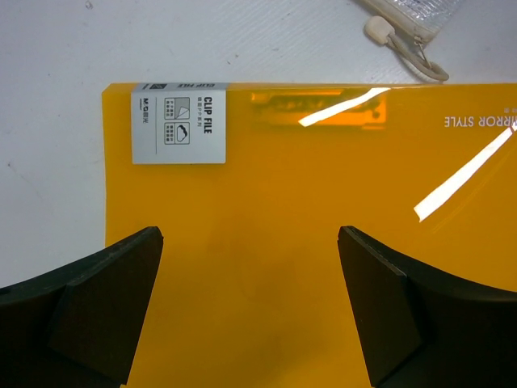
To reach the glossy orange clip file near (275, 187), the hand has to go right.
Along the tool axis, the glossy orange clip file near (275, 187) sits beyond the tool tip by 7.0 cm.
